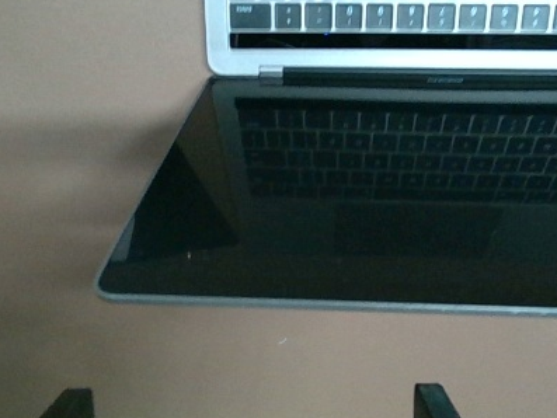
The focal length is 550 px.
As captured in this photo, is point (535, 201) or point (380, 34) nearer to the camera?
point (535, 201)

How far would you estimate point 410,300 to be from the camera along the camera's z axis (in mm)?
180

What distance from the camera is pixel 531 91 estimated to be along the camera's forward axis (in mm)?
323

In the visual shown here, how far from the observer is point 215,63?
35.0cm

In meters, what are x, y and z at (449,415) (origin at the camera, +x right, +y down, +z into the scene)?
(0.041, 0.049, 0.130)

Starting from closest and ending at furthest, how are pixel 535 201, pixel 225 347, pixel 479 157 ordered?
pixel 535 201
pixel 479 157
pixel 225 347

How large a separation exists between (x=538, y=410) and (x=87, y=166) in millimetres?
387

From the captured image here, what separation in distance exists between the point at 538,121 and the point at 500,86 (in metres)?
0.05

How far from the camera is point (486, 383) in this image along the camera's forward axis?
41.6 centimetres

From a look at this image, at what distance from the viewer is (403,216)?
223 mm

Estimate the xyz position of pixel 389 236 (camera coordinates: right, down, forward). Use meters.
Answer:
(0.043, 0.011, 0.212)

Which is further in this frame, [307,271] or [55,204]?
[55,204]

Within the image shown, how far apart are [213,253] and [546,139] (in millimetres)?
183

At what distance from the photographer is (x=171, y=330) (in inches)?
16.80

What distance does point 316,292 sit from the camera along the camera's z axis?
0.19 m

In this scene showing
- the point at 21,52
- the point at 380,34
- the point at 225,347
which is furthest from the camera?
the point at 225,347

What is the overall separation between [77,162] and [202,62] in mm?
116

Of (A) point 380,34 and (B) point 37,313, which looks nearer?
(A) point 380,34

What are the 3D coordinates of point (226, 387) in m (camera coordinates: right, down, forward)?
(-0.041, 0.143, 0.440)

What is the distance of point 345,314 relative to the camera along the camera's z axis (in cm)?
40.8

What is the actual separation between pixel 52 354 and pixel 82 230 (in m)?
0.12

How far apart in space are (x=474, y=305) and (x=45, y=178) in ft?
1.06

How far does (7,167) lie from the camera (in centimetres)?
39.4
